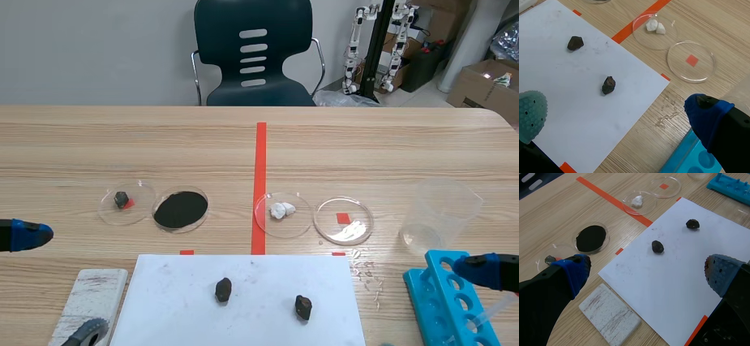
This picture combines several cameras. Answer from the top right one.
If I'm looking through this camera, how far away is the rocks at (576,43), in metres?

0.325 metres

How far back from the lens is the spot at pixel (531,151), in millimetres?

249 millimetres

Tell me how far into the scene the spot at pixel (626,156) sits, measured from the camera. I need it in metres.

0.261 metres

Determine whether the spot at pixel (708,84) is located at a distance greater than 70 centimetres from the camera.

no

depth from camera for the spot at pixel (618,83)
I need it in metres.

0.314 metres

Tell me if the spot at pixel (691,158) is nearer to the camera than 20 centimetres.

no

